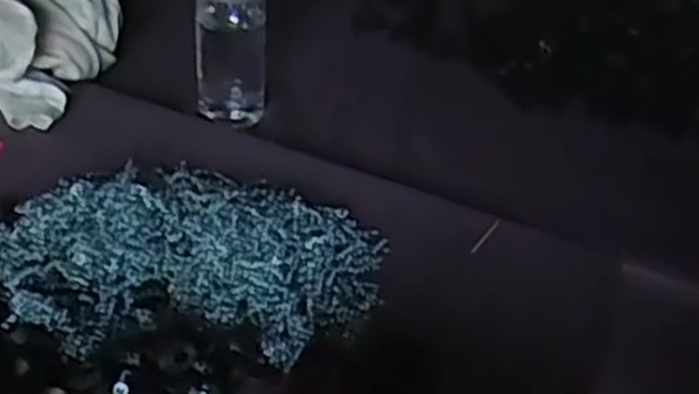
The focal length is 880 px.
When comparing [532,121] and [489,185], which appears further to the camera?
[532,121]

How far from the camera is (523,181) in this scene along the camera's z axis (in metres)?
0.75

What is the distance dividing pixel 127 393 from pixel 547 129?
1.625 feet

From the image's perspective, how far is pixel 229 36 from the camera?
0.76m

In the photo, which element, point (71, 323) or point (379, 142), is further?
point (379, 142)

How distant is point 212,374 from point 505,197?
12.99 inches

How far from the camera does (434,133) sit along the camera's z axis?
2.670ft

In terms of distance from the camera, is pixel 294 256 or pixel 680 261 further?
pixel 680 261

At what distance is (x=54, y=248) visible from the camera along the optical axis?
58.3cm

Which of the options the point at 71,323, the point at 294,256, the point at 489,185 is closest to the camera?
the point at 71,323

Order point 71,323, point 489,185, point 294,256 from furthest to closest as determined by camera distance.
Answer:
point 489,185, point 294,256, point 71,323

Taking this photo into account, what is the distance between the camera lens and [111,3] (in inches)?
31.91

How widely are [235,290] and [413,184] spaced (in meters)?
0.21

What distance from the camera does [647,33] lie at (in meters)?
0.93

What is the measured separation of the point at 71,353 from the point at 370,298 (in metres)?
0.20

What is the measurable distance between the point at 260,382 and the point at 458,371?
0.13 metres

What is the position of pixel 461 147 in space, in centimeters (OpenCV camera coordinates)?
(10.1, -4.5, 79.1)

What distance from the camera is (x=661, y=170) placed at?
771mm

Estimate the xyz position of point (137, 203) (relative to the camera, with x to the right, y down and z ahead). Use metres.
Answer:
(-0.148, 0.004, 0.616)

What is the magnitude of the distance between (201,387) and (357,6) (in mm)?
634

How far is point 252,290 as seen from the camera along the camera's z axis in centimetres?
56.6

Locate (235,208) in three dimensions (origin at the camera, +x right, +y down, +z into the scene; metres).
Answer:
(-0.080, 0.008, 0.621)

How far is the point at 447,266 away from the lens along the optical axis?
668mm
